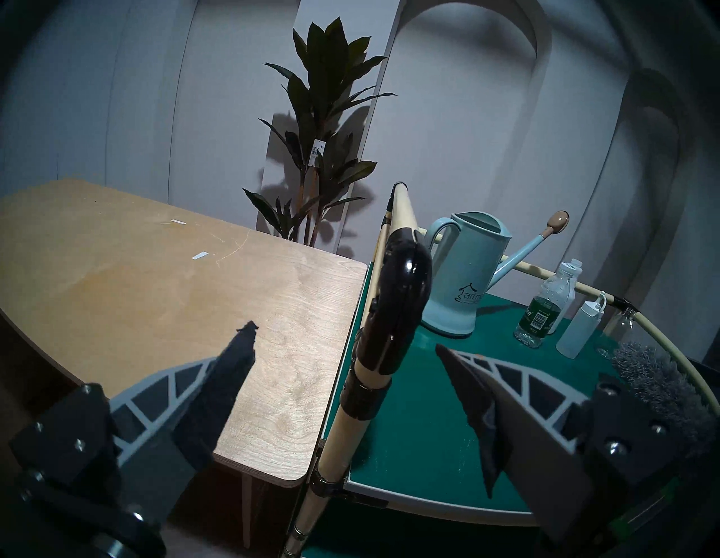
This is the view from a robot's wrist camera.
I'd like to know which is nearer the camera: point (427, 179) or point (391, 425).
Point (391, 425) sits closer.
Do you have the black pipe joint in sight?
yes
What's the depth to point (279, 95)?
That's 1.44 m.
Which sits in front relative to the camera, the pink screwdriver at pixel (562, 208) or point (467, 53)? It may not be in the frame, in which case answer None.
None
